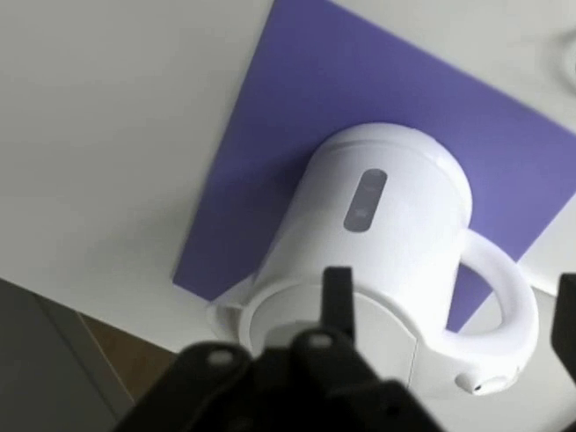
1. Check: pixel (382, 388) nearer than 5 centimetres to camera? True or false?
false
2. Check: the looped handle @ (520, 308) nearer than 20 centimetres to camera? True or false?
false
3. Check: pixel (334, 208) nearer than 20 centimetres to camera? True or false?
false
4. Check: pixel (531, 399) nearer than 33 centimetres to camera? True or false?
false
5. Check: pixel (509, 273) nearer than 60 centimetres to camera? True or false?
true
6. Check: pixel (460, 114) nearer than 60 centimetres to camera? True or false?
true
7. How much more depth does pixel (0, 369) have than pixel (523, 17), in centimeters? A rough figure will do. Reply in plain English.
The difference in camera distance, pixel (0, 369) minus pixel (523, 17), is 129 centimetres.
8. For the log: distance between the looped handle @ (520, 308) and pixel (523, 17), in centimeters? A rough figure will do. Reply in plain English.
The Euclidean distance from the looped handle @ (520, 308) to pixel (523, 17) measures 19 centimetres.
